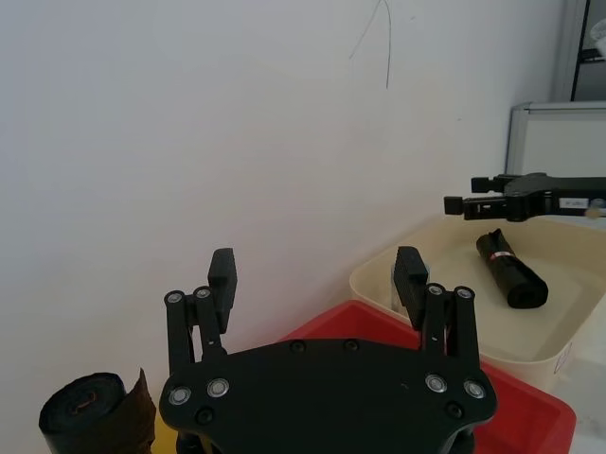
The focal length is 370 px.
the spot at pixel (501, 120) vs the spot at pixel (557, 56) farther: The spot at pixel (557, 56)
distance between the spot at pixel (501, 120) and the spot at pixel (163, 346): 91 cm
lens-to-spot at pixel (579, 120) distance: 83 cm
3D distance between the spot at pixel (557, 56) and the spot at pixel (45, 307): 135 cm
